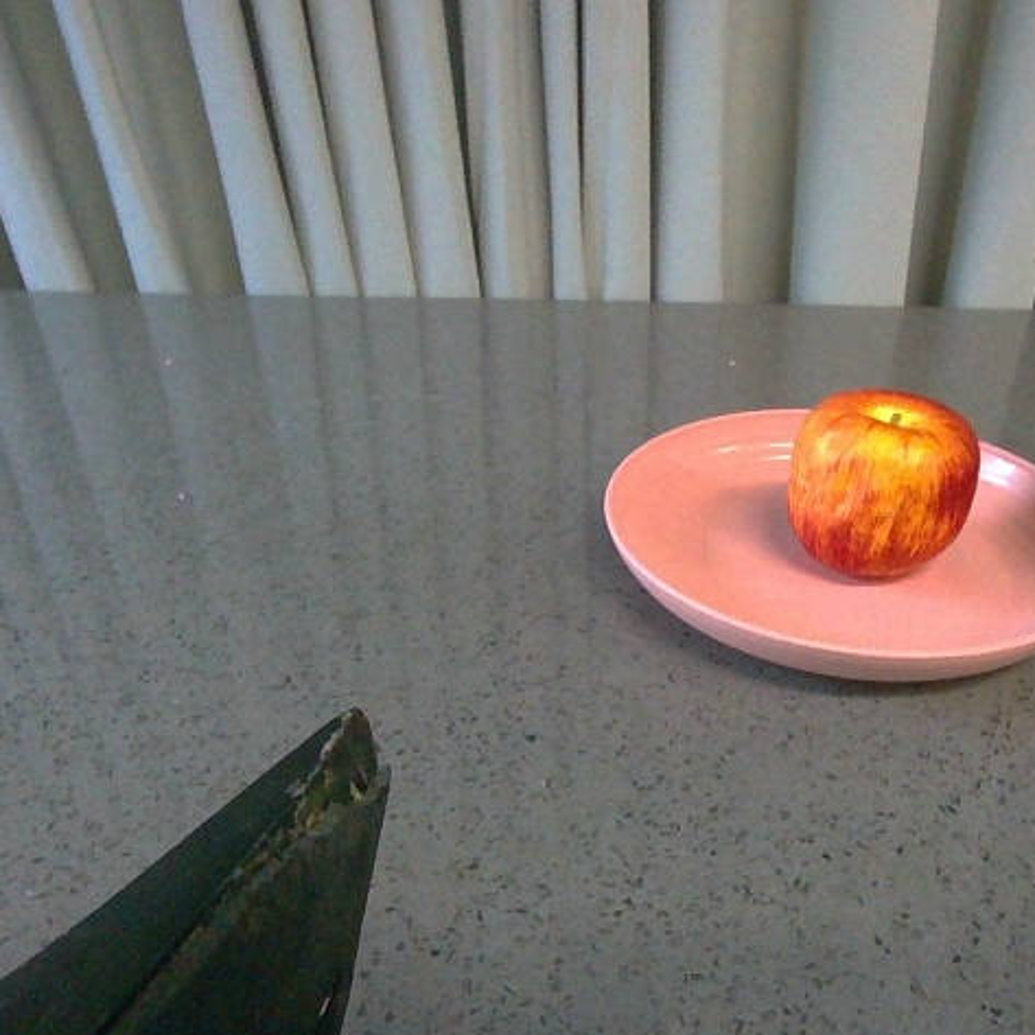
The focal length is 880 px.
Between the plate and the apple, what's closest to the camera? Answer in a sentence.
The apple is nearer the lens.
